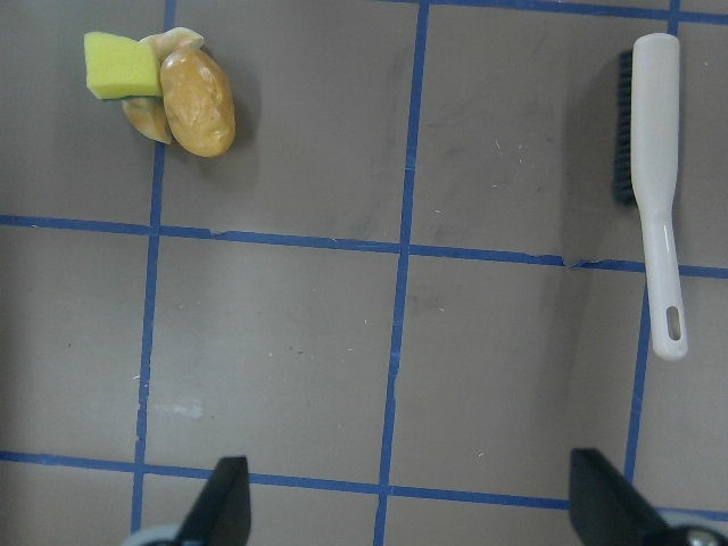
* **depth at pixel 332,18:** 498 mm
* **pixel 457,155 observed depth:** 502 mm
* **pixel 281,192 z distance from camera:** 509 mm
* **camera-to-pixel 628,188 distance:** 497 mm
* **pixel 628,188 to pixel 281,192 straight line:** 329 mm
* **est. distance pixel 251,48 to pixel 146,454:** 411 mm
